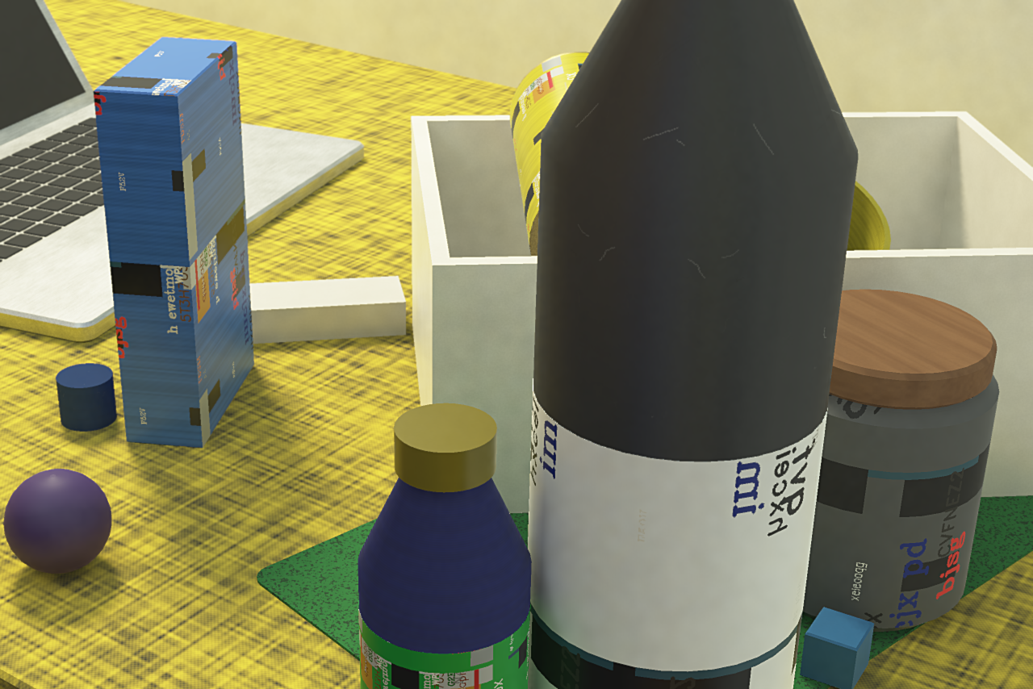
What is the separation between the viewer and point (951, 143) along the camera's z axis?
854 millimetres

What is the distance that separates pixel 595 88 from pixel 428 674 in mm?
178

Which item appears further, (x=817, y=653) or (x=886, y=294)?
(x=886, y=294)

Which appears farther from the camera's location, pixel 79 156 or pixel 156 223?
pixel 79 156

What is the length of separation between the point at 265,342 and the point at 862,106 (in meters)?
0.501

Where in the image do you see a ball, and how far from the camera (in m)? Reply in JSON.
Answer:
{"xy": [57, 521], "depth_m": 0.628}

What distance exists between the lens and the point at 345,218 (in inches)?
40.28

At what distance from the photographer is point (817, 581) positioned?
0.618 m

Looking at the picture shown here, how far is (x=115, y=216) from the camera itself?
701 mm

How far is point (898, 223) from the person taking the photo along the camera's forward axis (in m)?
0.871

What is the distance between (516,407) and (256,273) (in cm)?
31.1

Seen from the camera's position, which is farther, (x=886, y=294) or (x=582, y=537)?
(x=886, y=294)

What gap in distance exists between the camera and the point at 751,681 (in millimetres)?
475

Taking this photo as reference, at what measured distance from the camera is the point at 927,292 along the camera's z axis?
674mm

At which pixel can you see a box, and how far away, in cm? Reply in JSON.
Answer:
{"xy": [177, 236], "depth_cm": 70.2}

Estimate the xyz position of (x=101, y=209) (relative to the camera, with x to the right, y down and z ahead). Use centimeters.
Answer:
(-26.1, -8.5, 99.4)

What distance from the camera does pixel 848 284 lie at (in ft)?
2.193

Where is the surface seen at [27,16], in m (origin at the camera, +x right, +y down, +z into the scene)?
(-0.359, -0.241, 1.160)

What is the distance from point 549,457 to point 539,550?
0.035 metres
